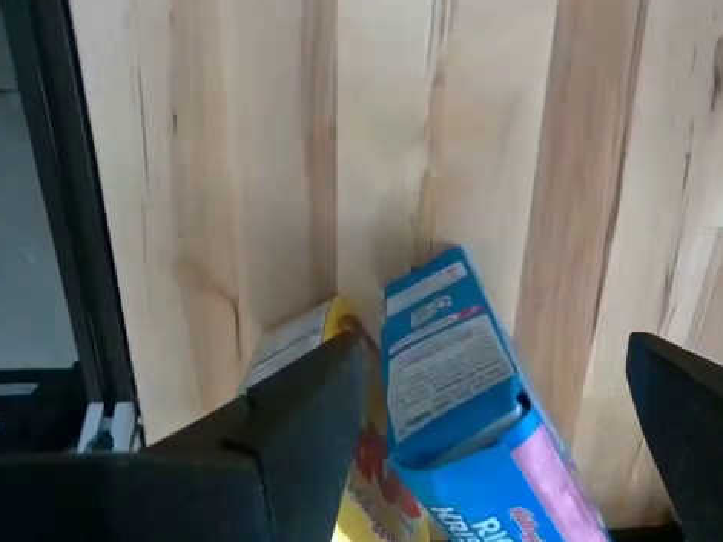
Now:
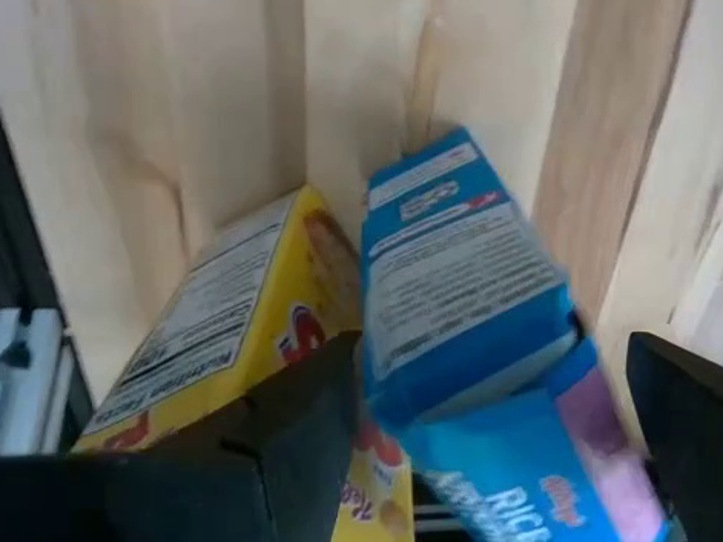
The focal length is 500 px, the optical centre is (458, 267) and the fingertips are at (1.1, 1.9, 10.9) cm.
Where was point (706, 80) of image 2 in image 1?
[646, 200]
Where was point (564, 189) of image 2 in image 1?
[541, 287]
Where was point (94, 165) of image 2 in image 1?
[175, 286]
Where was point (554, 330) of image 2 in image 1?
[509, 406]
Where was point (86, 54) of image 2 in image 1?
[178, 205]
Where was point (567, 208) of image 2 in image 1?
[545, 302]
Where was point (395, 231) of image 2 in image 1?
[406, 334]
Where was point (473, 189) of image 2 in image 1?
[462, 302]
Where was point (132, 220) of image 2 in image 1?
[200, 328]
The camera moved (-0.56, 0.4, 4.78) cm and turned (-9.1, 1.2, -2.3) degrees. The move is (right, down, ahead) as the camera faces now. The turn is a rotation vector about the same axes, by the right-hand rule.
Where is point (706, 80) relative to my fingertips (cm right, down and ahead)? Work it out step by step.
Same point in image 1: (646, 200)
Lens distortion: small
Corrected for the turn = (646, 200) rotated by (9.1, -1.2, 2.3) degrees = (644, 125)
Parallax in x = 644 - 706 = -62 px
Pixels from centre = 644 - 458 = 186 px
Depth = (focal length * move right - pixels from centre * move ahead) / parallax = (500 * (-0.56) - 186 * 4.78) / (-62) = (-280 - 889.08) / (-62) = -1169.08 / (-62) = 18.9 cm
Right of the camera = (x - centre x) * depth / focal length = (706 - 458) * 18.9 / 500 = 9.4 cm
Down from the camera = (y - centre y) * depth / focal length = (80 - 267) * 18.9 / 500 = -7.1 cm
Offset = (right, down, depth) - fingertips = (9.4, -7.1, 18.9) - (1.1, 1.9, 10.9) = (8.3, -9.0, 8.0) cm
Is that point where the fingertips would close? no
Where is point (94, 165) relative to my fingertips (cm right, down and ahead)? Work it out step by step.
Same point in image 1: (175, 286)
Lens distortion: small
Corrected for the turn = (175, 286) rotated by (9.1, -1.2, 2.3) degrees = (160, 194)
Parallax in x = 160 - 94 = 66 px
Pixels from centre = 160 - 458 = -298 px
Depth = (focal length * move right - pixels from centre * move ahead) / parallax = (500 * (-0.56) - (-298) * 4.78) / 66 = (-280 - (-1424.44)) / 66 = 1144.44 / 66 = 17.3 cm
Right of the camera: about -12.8 cm
Down from the camera: about -3.6 cm
Offset = (right, down, depth) - fingertips = (-12.8, -3.6, 17.3) - (1.1, 1.9, 10.9) = (-13.9, -5.5, 6.4) cm
Is that point where the fingertips would close? no
